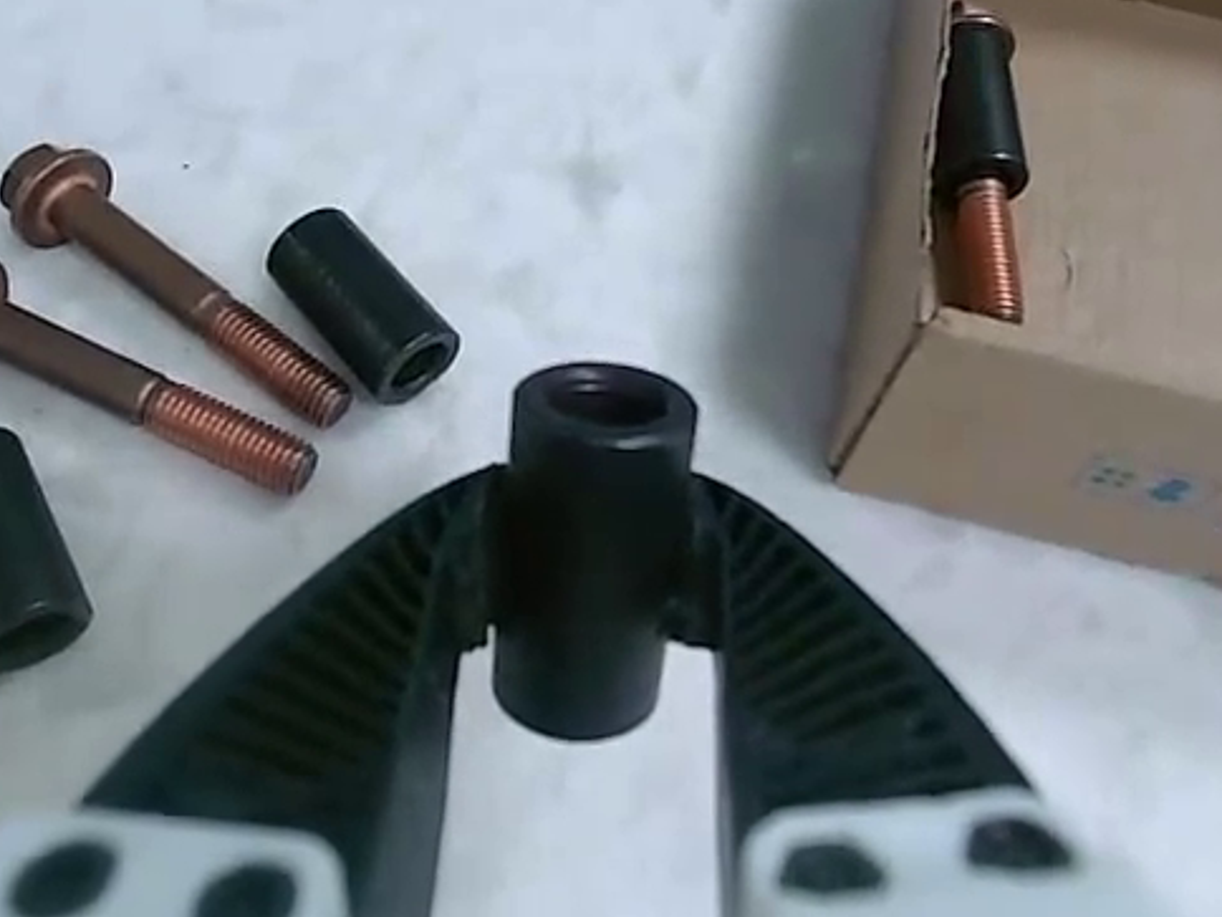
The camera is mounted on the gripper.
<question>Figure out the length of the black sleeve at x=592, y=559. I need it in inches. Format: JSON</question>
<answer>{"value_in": 1.6}</answer>
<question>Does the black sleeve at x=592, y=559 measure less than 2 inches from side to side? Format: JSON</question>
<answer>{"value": true}</answer>
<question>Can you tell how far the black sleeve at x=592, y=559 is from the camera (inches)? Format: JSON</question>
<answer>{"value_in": 4.5}</answer>
